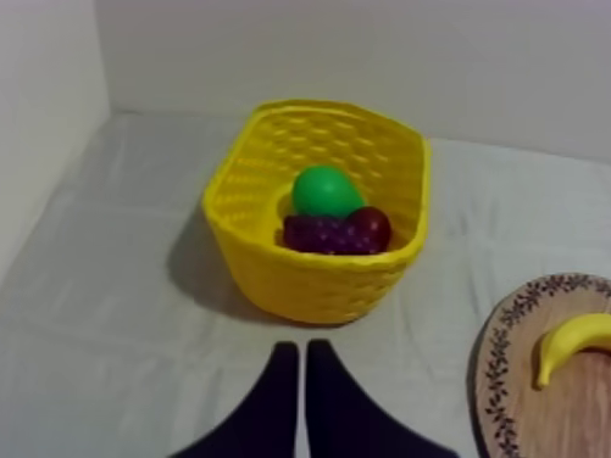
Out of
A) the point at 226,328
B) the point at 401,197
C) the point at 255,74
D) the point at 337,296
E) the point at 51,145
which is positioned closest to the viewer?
the point at 337,296

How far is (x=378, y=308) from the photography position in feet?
1.46

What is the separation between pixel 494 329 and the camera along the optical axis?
417 millimetres

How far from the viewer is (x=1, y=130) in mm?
418

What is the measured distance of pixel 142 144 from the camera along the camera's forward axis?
24.27 inches

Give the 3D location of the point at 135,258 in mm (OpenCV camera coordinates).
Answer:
(-177, 31, 472)

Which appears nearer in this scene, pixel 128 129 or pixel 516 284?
pixel 516 284

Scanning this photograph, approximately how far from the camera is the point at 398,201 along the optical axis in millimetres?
475

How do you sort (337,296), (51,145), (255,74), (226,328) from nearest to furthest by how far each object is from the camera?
(337,296) < (226,328) < (51,145) < (255,74)

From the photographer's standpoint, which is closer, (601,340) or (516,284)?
(601,340)

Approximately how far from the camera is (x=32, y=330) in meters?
0.40

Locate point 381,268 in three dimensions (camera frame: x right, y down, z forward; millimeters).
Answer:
(57, 30, 352)

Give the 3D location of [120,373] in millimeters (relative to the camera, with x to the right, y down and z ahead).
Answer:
(-161, 126, 375)

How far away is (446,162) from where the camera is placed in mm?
630

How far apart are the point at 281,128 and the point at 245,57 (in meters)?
0.17

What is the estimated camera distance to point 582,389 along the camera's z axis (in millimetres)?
374

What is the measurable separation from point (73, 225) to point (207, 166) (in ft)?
0.61

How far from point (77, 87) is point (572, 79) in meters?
0.70

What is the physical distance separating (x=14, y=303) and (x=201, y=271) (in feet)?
0.67

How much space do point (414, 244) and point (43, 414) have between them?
0.34 metres

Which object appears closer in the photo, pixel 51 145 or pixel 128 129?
pixel 51 145

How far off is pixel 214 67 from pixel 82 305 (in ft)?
1.23

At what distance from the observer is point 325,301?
1.260 ft
